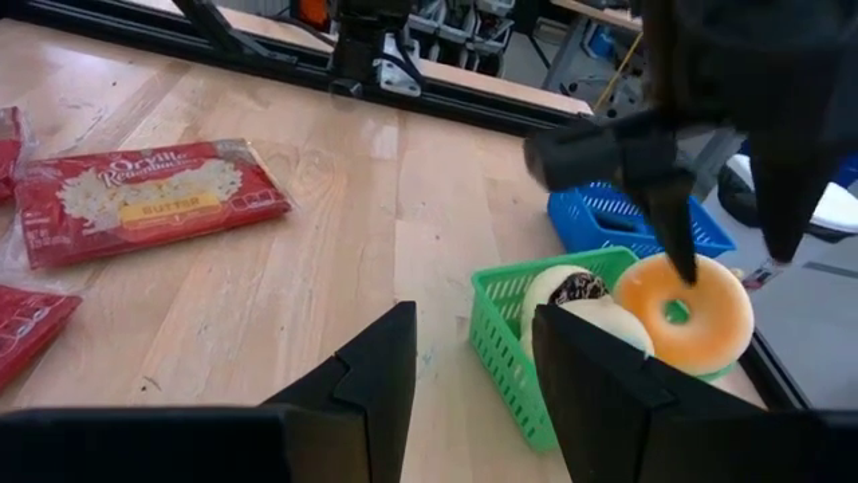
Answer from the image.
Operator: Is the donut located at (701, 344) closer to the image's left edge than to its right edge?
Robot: no
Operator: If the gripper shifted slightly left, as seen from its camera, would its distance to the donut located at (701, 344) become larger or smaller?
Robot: larger
